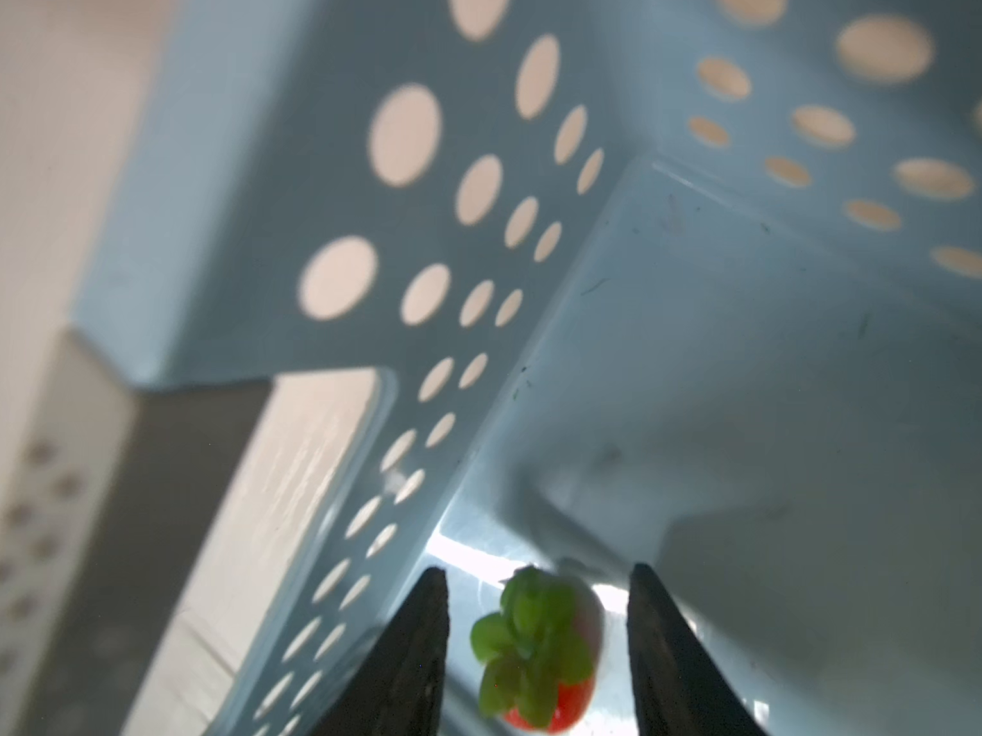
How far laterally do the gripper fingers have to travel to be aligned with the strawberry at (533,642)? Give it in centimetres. Close to 0.2 centimetres right.
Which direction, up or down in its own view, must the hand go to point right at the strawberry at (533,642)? I'd say down.
